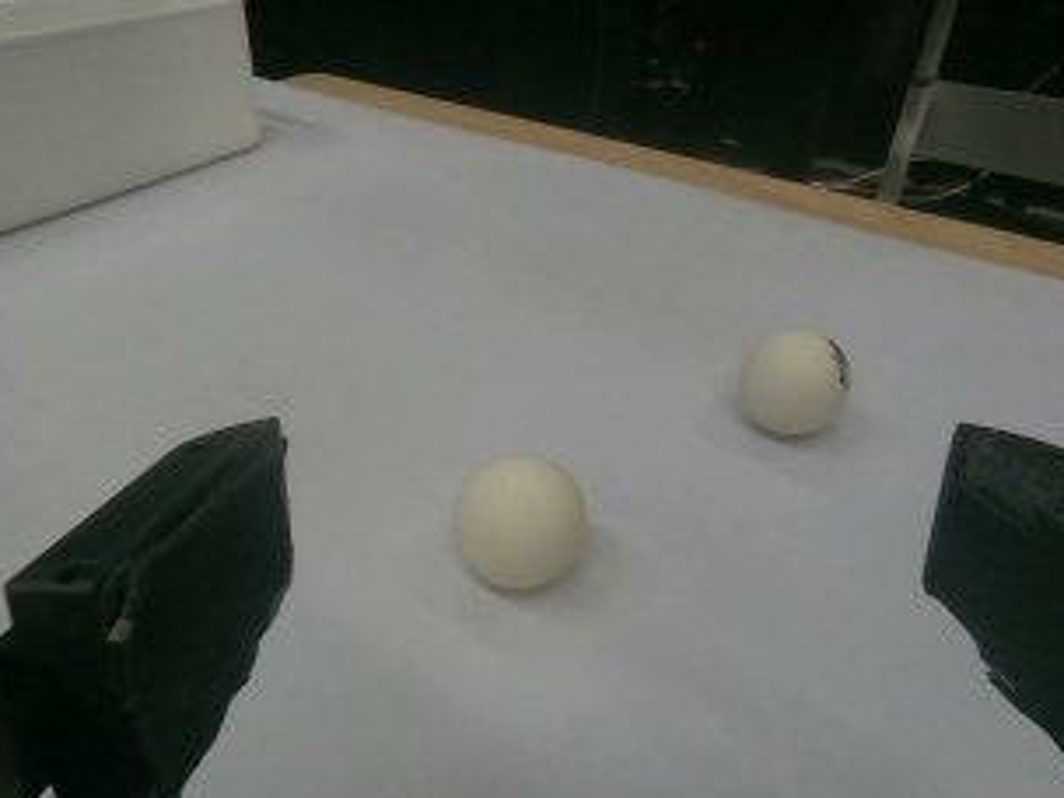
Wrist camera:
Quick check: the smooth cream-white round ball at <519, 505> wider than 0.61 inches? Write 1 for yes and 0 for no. 1
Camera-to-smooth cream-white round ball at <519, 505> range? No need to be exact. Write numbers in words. eight inches
